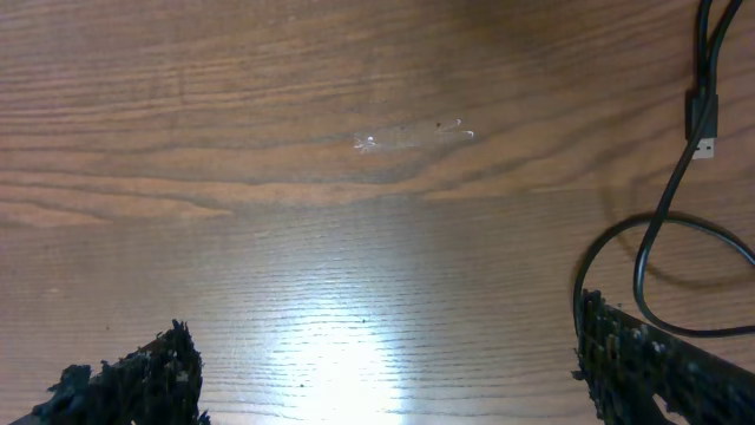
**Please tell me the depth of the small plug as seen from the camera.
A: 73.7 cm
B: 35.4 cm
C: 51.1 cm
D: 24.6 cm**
D

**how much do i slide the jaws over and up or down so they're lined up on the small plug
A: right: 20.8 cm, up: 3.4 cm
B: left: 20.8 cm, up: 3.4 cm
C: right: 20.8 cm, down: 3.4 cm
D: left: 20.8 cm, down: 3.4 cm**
A

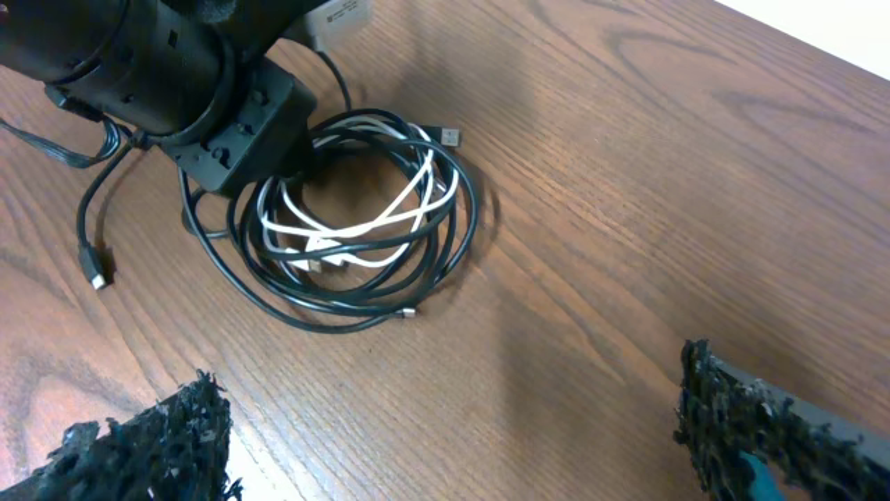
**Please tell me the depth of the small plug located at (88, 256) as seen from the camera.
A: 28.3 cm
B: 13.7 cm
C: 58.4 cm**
A

